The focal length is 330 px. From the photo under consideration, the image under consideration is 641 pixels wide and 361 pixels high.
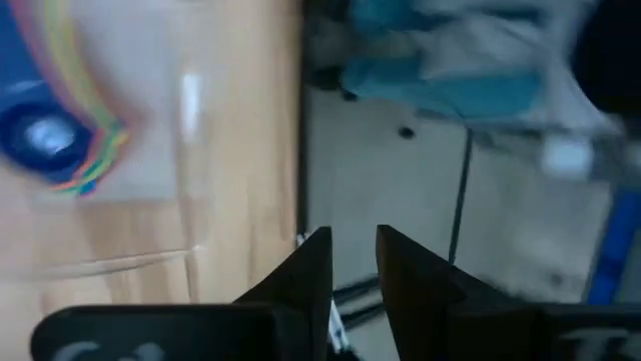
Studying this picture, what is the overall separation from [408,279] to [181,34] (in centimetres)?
33.1

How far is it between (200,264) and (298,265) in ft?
1.159

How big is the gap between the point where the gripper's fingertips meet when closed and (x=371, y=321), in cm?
50.7

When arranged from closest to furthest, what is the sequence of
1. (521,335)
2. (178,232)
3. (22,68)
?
(521,335), (22,68), (178,232)

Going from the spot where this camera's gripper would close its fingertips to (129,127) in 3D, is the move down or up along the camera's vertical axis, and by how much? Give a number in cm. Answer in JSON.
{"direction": "up", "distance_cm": 7.4}

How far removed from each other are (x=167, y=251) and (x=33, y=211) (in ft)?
0.411

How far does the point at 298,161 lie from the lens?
16.37 inches

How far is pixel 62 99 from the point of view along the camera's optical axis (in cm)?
28.2

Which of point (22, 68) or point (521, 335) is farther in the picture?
point (22, 68)

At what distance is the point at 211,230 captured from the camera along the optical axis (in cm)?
38.3

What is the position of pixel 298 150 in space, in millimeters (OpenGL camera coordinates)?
(-31, 42, -411)

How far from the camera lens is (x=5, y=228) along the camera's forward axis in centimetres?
28.8

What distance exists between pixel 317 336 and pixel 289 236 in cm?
38.1

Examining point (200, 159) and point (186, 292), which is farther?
point (186, 292)

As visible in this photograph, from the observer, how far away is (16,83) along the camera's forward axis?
26.5 centimetres

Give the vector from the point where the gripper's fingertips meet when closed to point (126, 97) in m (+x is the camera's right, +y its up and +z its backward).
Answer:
(-0.197, 0.101, -0.196)

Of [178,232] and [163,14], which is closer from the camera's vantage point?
[163,14]

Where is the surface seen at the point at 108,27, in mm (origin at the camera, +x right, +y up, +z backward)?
(-191, 138, -284)

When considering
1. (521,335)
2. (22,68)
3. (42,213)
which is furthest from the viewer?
(42,213)

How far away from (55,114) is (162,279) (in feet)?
0.651

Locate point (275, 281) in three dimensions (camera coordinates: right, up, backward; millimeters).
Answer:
(-10, -20, -67)

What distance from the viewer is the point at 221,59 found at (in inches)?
13.28

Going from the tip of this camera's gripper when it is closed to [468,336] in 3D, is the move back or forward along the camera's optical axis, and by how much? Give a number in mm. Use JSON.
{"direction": "back", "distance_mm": 59}

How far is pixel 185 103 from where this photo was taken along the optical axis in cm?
33.2

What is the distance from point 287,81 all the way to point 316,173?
12.4 centimetres

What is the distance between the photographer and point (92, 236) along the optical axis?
1.061 ft

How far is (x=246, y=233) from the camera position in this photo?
0.407 meters
